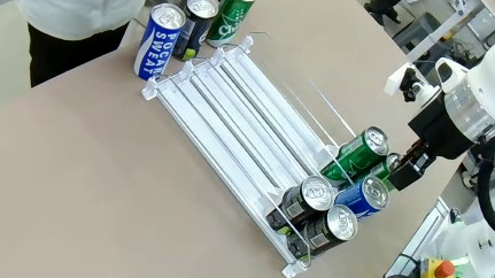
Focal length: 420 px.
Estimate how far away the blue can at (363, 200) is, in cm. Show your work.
Actual size ~ 5.0 cm
Edge pixels: (354, 184), (371, 214)
Apparent size = sqrt((371 - 354)**2 + (214 - 184)**2) = 34 px
Distance = focal length * actual size / apparent size = 420 * 5.0 / 34 = 61.8 cm
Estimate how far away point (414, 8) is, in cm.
285.3
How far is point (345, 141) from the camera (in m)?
0.796
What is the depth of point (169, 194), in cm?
60.5
